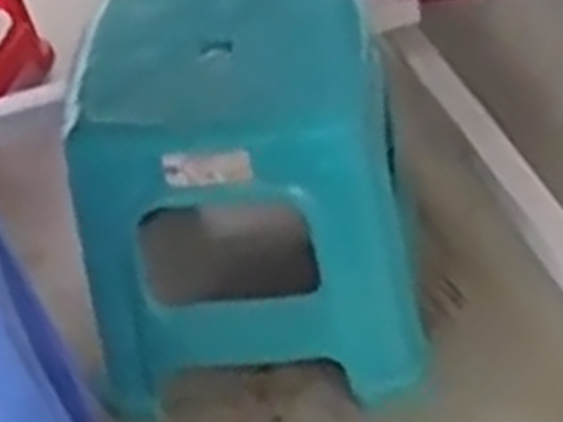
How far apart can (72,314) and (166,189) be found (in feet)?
1.135

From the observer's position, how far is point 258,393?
113.0 centimetres

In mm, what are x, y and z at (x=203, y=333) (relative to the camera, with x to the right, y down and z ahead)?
(-64, 100, 1085)

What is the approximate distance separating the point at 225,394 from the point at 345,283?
18.8 centimetres

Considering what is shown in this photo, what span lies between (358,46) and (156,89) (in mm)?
164

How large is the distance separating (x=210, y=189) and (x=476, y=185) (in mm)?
418

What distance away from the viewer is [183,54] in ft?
3.347

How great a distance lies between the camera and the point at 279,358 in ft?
3.550

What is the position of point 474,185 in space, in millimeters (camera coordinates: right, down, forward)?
(192, -25, 1304)

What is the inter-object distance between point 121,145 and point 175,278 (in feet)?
1.163

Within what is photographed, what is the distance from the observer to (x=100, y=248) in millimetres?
1053

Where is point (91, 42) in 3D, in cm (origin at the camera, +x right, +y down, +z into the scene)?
(-15.2, -13.5, 105.2)

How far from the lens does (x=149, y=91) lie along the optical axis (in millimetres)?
966

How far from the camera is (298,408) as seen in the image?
111.5cm

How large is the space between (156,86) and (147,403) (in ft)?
0.979

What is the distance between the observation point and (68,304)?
1.286m

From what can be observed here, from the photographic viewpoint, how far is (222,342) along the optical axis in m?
1.086

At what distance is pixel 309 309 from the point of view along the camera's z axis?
104.4cm
